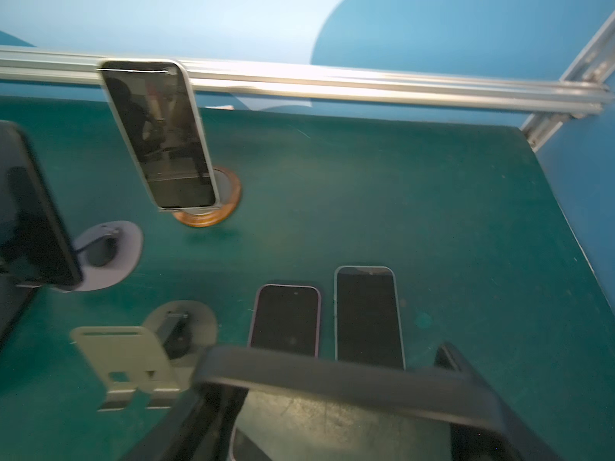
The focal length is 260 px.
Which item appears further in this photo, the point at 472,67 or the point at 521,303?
the point at 472,67

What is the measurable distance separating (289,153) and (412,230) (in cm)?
21.5

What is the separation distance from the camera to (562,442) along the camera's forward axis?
23.8 cm

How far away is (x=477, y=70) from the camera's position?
351 mm

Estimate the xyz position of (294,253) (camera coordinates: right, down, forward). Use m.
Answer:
(-0.014, 0.026, 0.332)

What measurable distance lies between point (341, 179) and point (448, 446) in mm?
335

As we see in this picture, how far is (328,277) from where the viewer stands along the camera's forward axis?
1.038 ft

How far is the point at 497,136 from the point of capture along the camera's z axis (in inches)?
16.10

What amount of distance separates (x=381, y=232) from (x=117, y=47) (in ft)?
1.541

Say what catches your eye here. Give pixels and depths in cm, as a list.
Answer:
- wooden phone stand [208, 218]: 35.0 cm
- empty grey stand [128, 359]: 21.5 cm
- white-edged phone [160, 136]: 26.1 cm

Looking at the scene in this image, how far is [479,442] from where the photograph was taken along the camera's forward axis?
0.209 ft

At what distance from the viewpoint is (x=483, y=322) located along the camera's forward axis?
0.937 ft

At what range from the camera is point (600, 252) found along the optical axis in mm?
322

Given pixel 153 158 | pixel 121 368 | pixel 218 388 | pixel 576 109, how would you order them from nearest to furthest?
pixel 218 388 → pixel 121 368 → pixel 153 158 → pixel 576 109

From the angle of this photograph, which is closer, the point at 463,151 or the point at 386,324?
the point at 386,324

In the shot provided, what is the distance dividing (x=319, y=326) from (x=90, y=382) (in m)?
0.225

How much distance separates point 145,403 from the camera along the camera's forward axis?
0.271m

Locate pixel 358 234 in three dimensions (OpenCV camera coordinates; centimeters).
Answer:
(7.0, 0.3, 34.1)
